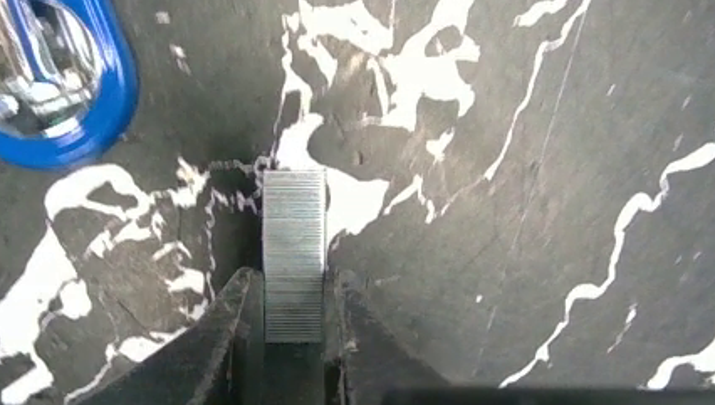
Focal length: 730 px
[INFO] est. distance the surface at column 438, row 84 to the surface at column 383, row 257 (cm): 4.1
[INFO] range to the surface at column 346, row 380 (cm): 8.7
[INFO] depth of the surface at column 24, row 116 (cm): 14.5
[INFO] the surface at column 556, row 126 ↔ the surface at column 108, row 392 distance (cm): 11.7
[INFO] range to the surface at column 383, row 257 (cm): 16.6
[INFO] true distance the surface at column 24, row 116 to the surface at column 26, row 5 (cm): 2.5
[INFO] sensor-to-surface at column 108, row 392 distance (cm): 8.4
